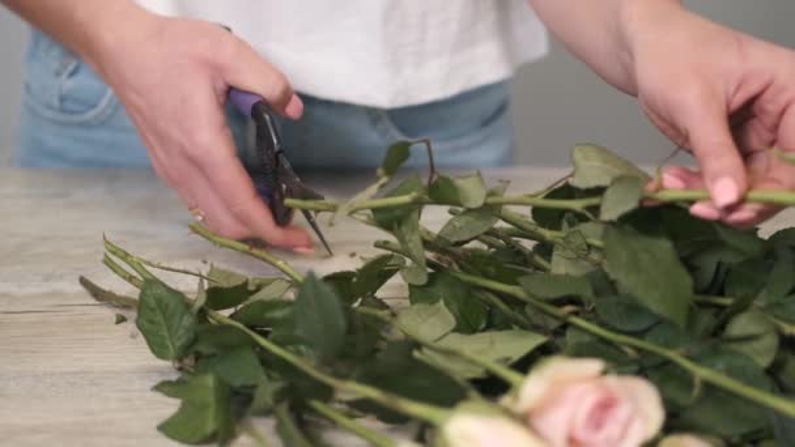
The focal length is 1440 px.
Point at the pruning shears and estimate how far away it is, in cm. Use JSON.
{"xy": [275, 164], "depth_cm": 108.0}
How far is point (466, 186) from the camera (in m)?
0.877
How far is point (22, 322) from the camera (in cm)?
103.1
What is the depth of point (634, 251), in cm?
79.5
